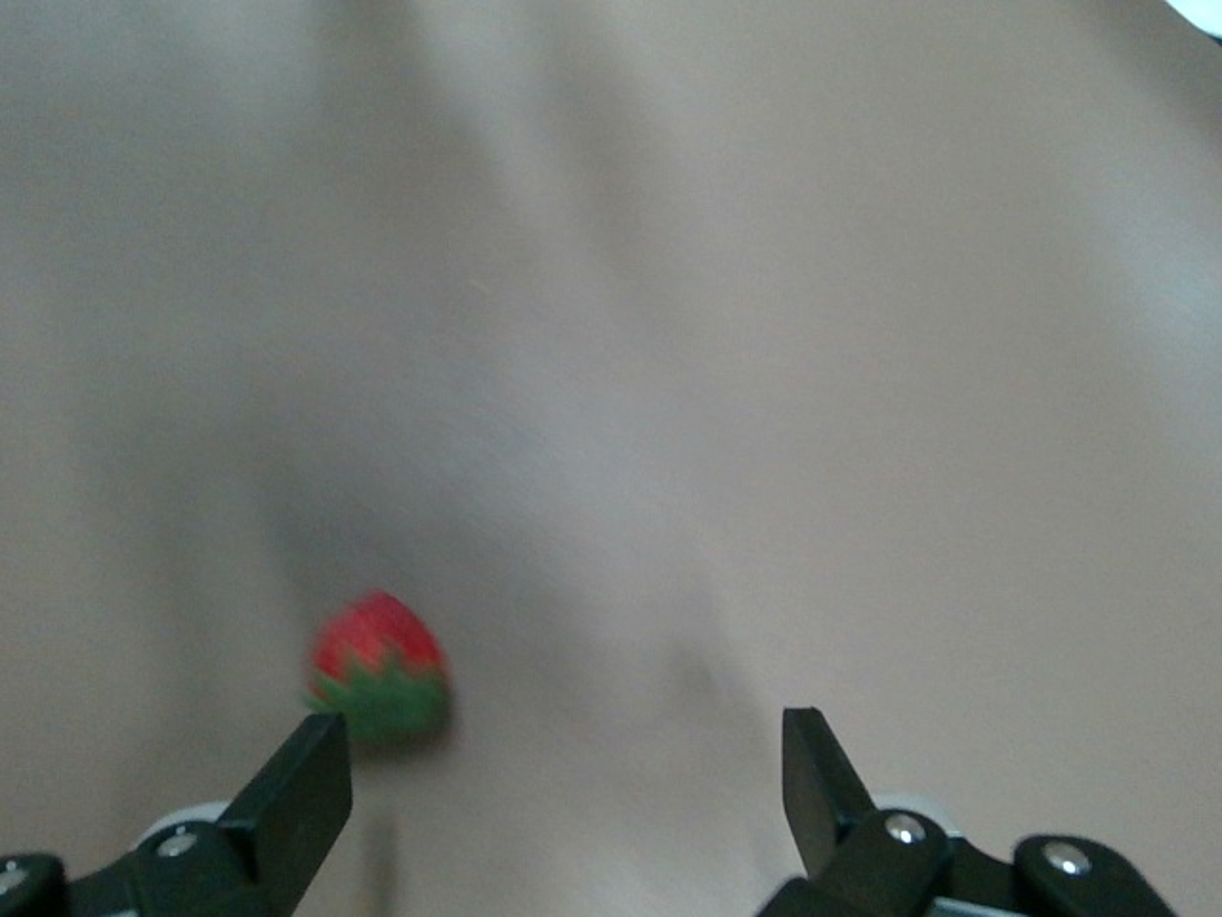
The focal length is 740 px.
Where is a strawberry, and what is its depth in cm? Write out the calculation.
Pixel: (379, 673)
Opposite edges: (368, 595), (386, 739)
Size in pixels = √((386 − 368)² + (739 − 595)²) = 145 px
Physical size ≈ 3.6 cm
Distance = focal length × physical size / size in pixels = 740 × 3.6 / 145 = 18.4 cm
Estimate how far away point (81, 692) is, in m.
0.178
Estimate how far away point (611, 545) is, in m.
0.203
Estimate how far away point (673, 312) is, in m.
0.234
